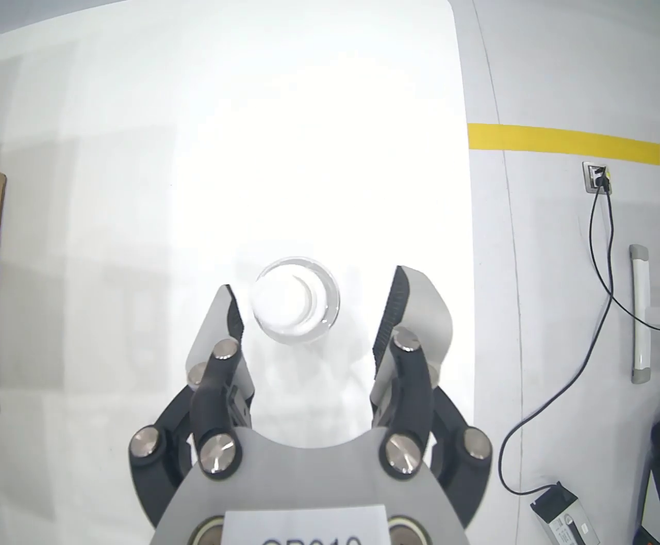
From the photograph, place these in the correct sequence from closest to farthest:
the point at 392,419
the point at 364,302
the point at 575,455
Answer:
1. the point at 392,419
2. the point at 364,302
3. the point at 575,455

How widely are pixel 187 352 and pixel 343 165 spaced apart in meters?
0.203

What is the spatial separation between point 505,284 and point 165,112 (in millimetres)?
935

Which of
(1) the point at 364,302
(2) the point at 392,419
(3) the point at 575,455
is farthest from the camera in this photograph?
(3) the point at 575,455

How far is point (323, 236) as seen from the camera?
0.681 feet

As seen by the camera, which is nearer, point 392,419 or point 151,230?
point 392,419

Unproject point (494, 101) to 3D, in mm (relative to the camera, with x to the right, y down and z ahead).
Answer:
(650, -678, 860)

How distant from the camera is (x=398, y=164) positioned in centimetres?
20.9

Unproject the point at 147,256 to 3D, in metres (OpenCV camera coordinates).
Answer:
(-0.149, -0.020, 0.208)

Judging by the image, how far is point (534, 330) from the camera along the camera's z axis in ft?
2.494

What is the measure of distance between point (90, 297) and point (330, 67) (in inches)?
11.53

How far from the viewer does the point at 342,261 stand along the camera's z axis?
207 millimetres

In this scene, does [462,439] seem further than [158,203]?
No

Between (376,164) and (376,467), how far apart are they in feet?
0.691

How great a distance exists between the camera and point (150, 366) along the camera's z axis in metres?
0.205

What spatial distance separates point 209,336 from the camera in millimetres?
97

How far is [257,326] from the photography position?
20.5 centimetres

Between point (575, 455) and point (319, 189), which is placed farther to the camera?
point (575, 455)

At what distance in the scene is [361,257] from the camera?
0.679 feet

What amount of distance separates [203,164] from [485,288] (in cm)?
85.1

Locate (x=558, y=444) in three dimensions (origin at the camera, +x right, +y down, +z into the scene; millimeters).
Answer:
(751, 516, 734)

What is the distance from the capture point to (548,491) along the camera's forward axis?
0.732 meters

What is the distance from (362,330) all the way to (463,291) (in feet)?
0.302
